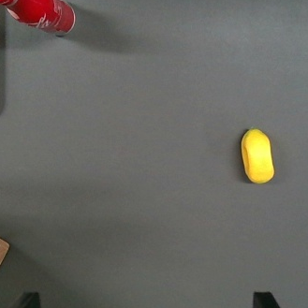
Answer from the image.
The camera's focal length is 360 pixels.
Prompt: How far away does the bottle near [33, 4] sit from the point where this was shot, in mm? Return JSON.
Response: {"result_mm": 427}

Prompt: How far into the scene is the point at [126, 146], counting from the camera, in mm? Return JSON.
Response: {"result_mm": 590}

Prompt: The point at [242, 64] and the bottle near [33, 4]: distance, in mm? Return JSON.
Response: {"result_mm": 305}

Prompt: What's the distance to the point at [242, 64] from the camera position, in mm? Return JSON.
Response: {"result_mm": 555}

Prompt: So how far is the point at [71, 252] from the point at [56, 177], in mm? Return JSON.
Response: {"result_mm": 137}

Prompt: Estimate the distance that separates the point at [126, 146] and the point at [101, 148]. Report lengths in mm. Return JSON.
Response: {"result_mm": 42}

